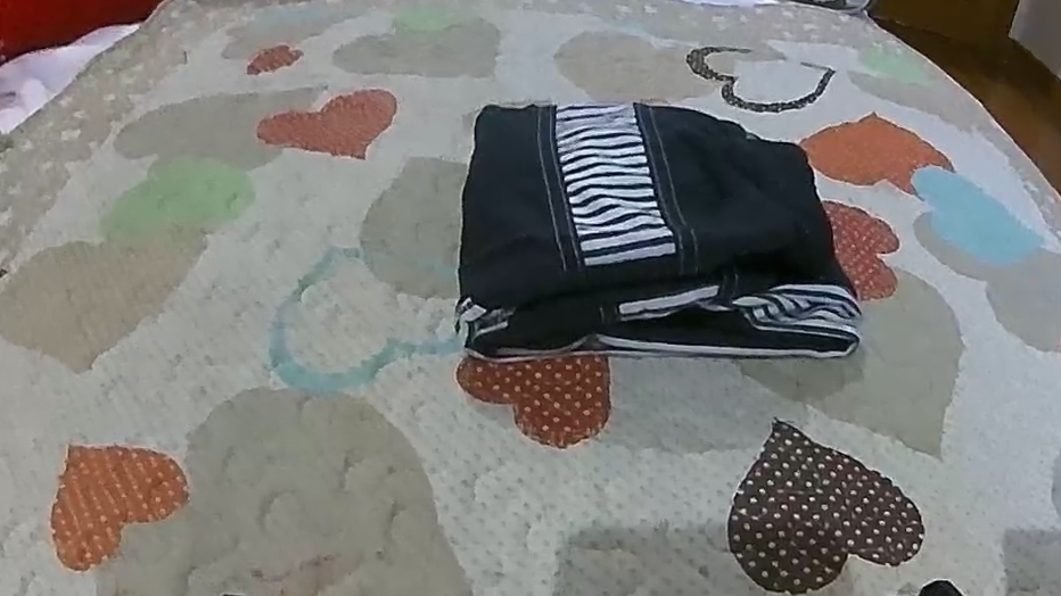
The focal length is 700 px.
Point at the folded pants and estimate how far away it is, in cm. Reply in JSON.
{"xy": [649, 234], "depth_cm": 24.6}
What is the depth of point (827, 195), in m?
0.379
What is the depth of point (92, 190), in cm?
34.8
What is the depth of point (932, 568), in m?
0.221
